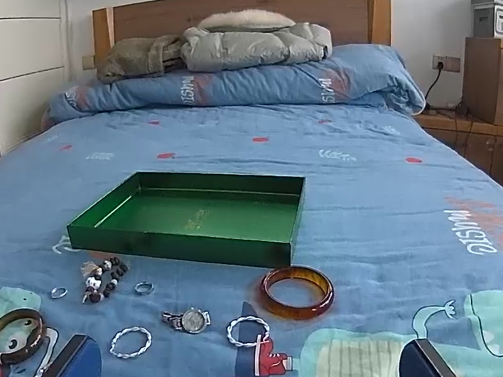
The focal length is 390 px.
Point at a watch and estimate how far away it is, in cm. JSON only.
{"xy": [191, 322], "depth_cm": 35.8}
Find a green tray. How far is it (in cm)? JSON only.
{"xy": [187, 217], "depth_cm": 56.3}
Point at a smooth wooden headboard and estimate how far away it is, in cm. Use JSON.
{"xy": [355, 19], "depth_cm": 167.4}
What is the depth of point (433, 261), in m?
0.436
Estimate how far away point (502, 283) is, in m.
0.383
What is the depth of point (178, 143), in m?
0.964
